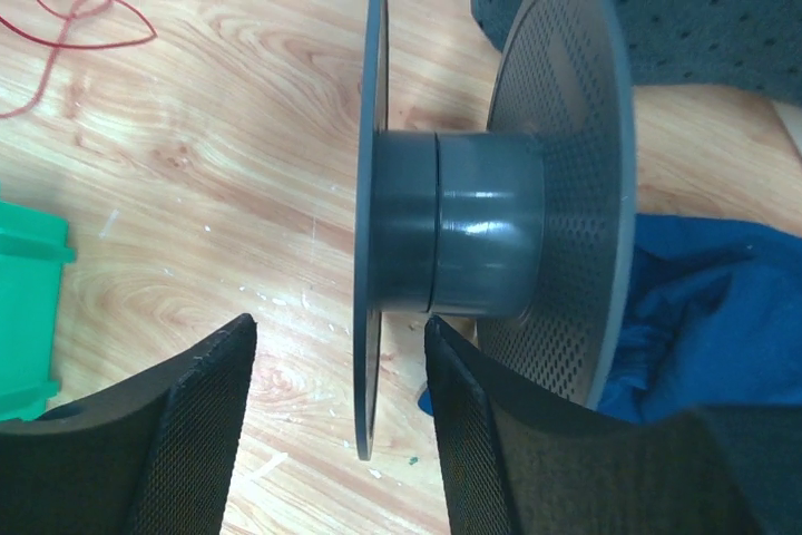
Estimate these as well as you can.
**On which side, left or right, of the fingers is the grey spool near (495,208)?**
right

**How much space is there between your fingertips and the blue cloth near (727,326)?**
20.9 cm

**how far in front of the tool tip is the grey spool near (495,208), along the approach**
3.7 cm

